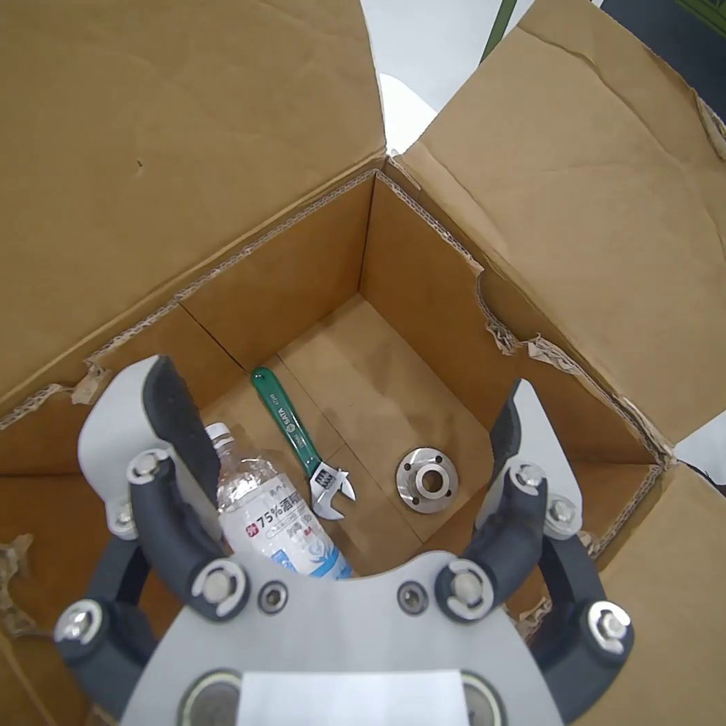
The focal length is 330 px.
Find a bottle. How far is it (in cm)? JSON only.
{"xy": [265, 518], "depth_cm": 22.6}
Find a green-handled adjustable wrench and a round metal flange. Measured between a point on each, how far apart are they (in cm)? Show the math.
Green-handled adjustable wrench: pixel (326, 480), depth ~ 28.9 cm
Round metal flange: pixel (427, 480), depth ~ 28.7 cm
Gap across the image ~ 8.9 cm
Depth gap = 28.9 - 28.7 = 0.2 cm
Total distance = sqrt(gap across the image**2 + depth gap**2) = sqrt(8.9**2 + 0.2**2) = 8.9 cm
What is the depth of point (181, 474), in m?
0.082
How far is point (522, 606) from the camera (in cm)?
14.5
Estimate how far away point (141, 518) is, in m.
0.068
